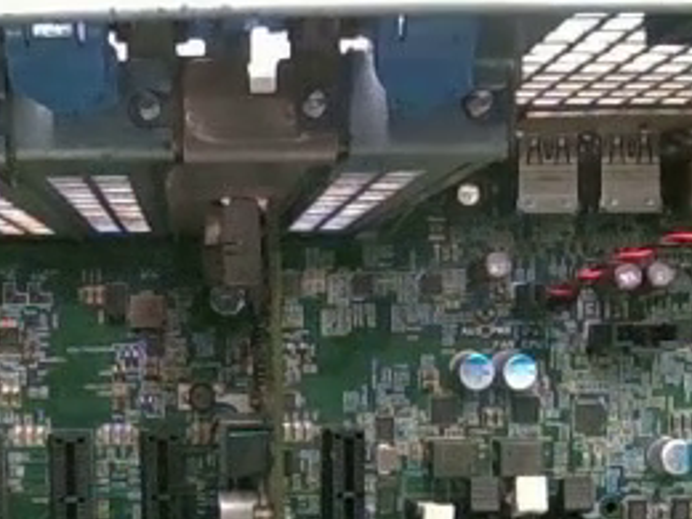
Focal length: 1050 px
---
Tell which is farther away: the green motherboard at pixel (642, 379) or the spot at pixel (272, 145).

the green motherboard at pixel (642, 379)

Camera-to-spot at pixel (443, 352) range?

24.4 cm

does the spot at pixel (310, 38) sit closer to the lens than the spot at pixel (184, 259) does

yes

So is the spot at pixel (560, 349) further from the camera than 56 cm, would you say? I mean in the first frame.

no

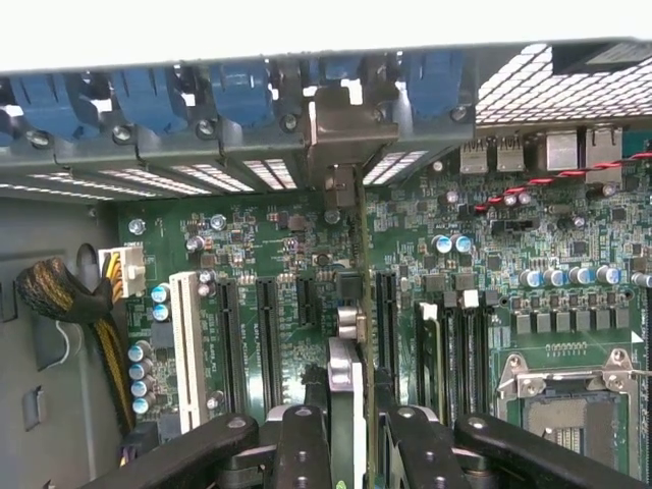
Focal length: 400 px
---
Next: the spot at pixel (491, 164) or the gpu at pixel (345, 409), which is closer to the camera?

the gpu at pixel (345, 409)

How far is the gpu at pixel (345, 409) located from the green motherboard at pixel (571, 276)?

14.6 cm

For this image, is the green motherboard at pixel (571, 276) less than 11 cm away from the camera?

no

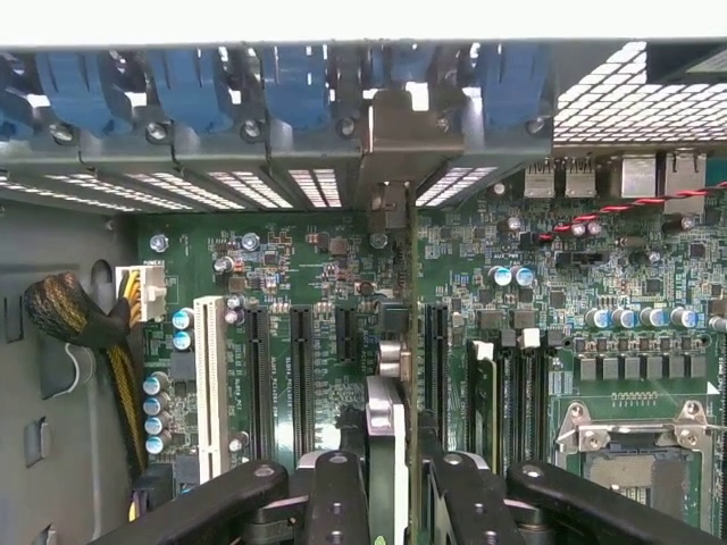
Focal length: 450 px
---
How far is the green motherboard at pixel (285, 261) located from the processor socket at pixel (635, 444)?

18.6 cm

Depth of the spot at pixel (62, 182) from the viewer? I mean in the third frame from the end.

14.8 cm

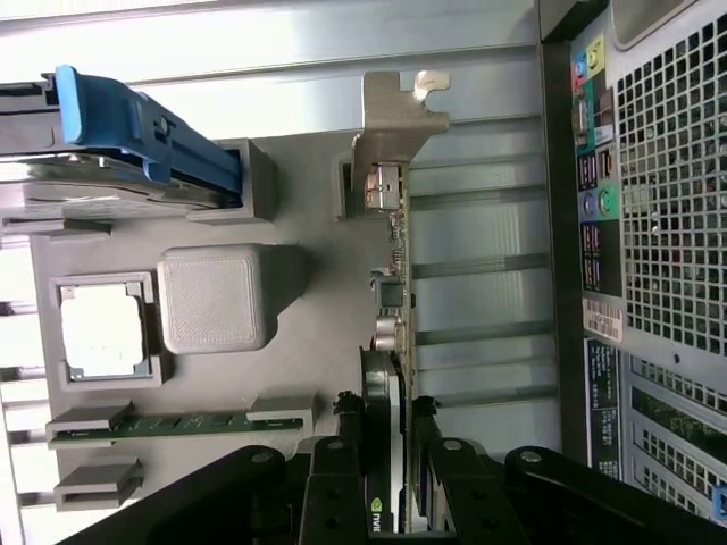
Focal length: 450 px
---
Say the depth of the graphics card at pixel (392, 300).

15.6 cm

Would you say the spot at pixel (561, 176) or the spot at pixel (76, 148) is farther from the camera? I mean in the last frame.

the spot at pixel (561, 176)

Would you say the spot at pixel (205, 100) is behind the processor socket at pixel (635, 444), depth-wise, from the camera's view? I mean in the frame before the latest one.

no

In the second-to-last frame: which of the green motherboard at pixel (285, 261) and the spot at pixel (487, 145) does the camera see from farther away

the green motherboard at pixel (285, 261)

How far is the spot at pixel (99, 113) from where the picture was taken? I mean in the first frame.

12.8 cm

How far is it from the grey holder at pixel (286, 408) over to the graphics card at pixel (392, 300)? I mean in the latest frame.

12.0 cm

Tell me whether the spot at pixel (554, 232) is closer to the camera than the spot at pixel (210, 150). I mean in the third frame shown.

no

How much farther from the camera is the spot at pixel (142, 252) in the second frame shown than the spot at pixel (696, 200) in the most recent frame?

4.7 cm

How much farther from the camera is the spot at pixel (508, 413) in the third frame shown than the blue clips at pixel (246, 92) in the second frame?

12.4 cm

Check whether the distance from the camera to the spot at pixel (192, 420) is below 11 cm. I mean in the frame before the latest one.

no

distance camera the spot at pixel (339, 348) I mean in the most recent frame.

26.1 cm

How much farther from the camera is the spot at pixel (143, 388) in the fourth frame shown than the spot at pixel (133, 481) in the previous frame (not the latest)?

5.8 cm

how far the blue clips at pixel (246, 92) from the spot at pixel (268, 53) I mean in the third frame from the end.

3.0 cm

